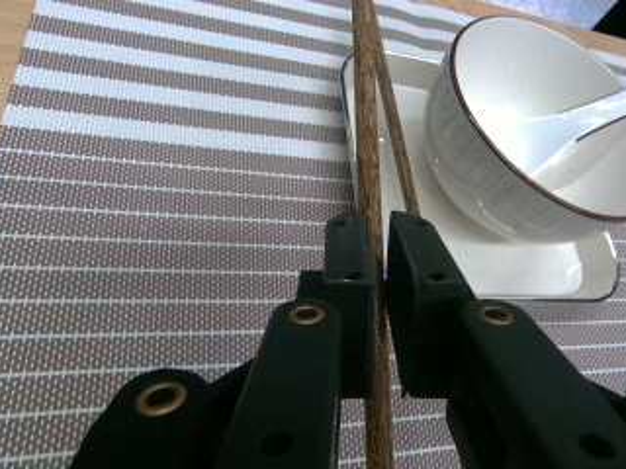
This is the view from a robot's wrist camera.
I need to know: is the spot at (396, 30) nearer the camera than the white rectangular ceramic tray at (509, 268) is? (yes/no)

no

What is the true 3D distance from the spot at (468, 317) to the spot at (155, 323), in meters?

0.130

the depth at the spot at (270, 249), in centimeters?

19.1

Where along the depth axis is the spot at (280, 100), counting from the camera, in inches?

9.1

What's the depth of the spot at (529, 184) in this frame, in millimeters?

158

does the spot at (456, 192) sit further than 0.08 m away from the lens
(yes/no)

yes

